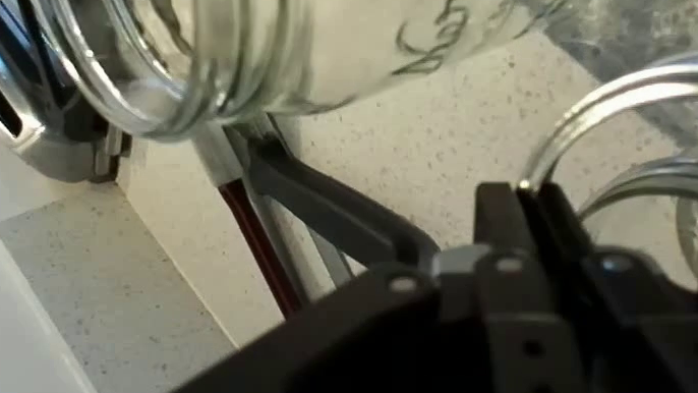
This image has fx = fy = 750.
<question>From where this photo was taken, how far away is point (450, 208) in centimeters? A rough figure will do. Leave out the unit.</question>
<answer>36</answer>
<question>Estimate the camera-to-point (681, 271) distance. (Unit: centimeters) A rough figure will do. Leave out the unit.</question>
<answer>27</answer>
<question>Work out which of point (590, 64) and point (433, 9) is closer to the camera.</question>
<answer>point (433, 9)</answer>
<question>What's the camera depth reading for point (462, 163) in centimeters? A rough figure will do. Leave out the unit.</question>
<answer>34</answer>
